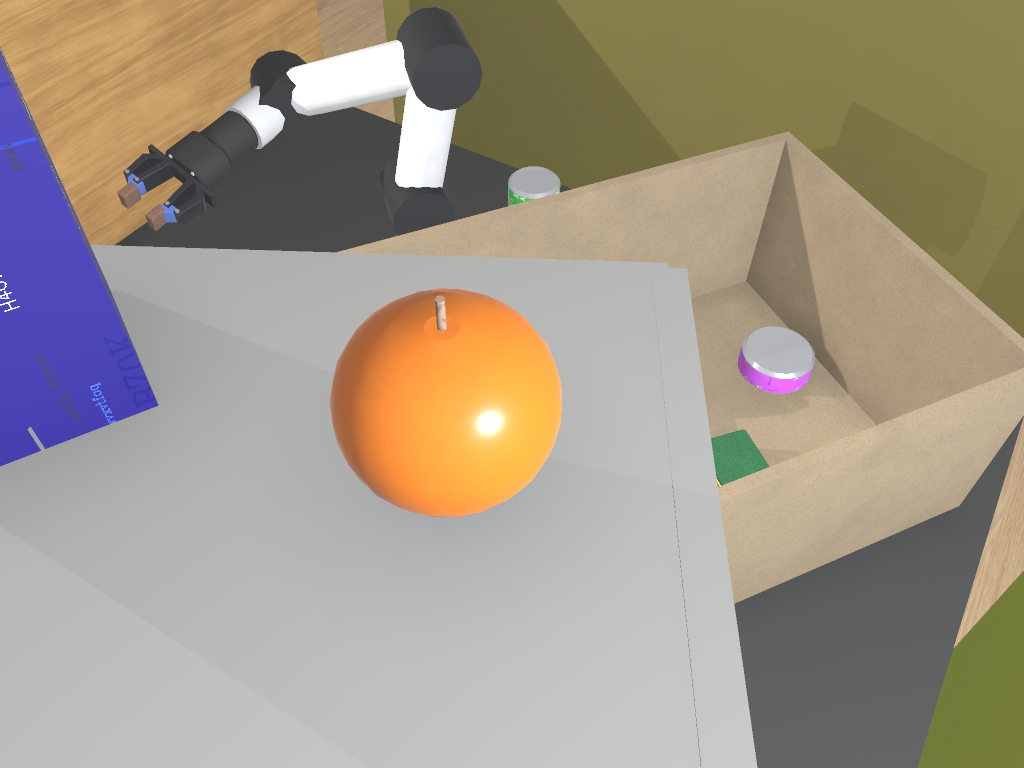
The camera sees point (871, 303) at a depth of 956 mm.
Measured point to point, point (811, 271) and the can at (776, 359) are 112 mm apart.
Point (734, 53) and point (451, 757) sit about 1210 mm from each other.
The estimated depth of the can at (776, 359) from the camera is 1029 mm.
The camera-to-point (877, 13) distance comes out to 1104 mm.
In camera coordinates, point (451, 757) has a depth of 216 mm.
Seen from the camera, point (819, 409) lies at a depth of 1025 mm.
